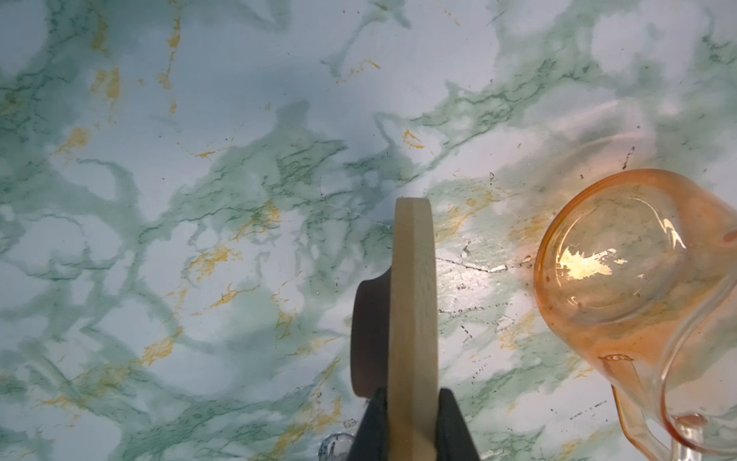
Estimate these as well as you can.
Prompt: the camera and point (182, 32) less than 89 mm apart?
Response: no

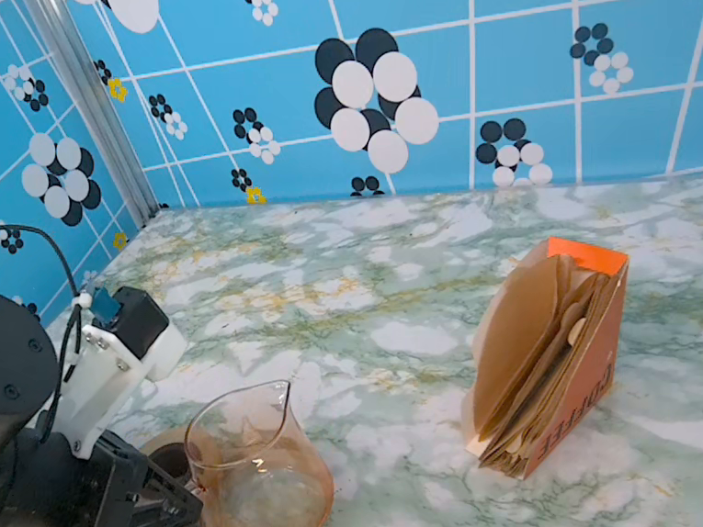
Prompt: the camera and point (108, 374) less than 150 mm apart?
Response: no

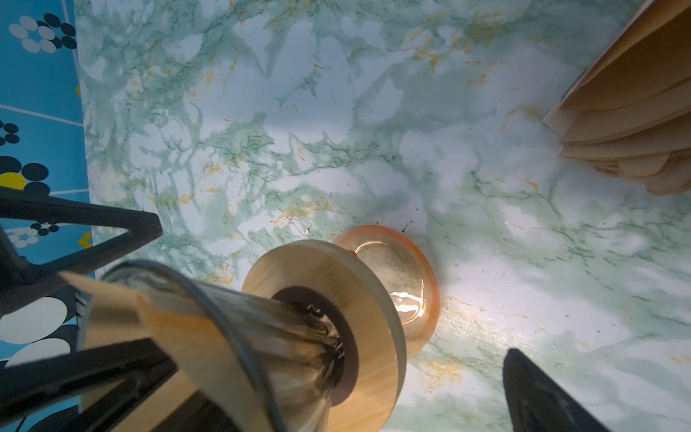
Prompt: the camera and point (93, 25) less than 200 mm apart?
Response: no

